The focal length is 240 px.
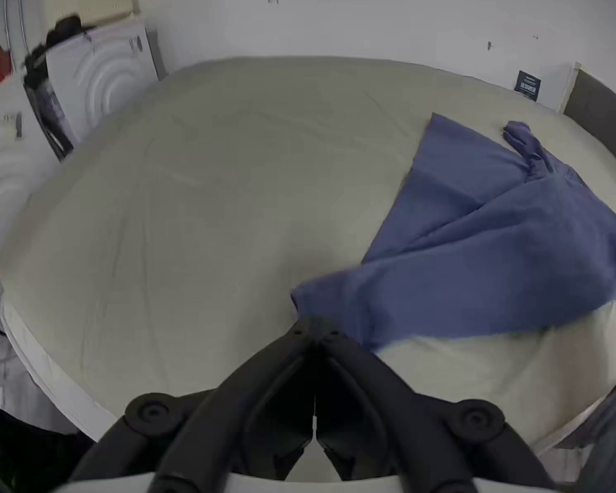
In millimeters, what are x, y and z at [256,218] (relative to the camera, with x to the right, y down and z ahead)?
(-51, -28, 231)

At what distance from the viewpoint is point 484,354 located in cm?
14.8

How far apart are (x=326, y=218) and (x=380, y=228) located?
2.07 inches

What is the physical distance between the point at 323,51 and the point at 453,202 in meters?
0.946

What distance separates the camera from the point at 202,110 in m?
0.403

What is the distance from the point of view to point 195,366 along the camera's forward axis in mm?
156

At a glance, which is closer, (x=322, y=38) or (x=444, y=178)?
(x=444, y=178)

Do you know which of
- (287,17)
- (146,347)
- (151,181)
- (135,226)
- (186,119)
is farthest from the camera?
(287,17)

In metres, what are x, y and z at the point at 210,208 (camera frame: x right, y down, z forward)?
(-0.108, -0.040, 0.242)

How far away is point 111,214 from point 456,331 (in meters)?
0.411

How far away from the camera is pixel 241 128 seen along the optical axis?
338mm

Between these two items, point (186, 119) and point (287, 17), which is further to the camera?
point (287, 17)

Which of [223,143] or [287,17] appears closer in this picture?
[223,143]

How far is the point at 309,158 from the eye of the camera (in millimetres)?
280

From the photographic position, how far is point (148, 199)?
0.258 metres

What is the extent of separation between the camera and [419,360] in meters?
0.155

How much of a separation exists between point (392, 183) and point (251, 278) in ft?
0.598

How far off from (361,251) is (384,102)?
1.174ft

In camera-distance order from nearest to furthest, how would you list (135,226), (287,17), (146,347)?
(146,347) → (135,226) → (287,17)

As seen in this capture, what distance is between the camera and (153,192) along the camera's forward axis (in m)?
0.265

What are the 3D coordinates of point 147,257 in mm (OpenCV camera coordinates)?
(-169, 15, 212)

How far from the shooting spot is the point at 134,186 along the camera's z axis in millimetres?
276

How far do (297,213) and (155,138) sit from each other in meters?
0.348
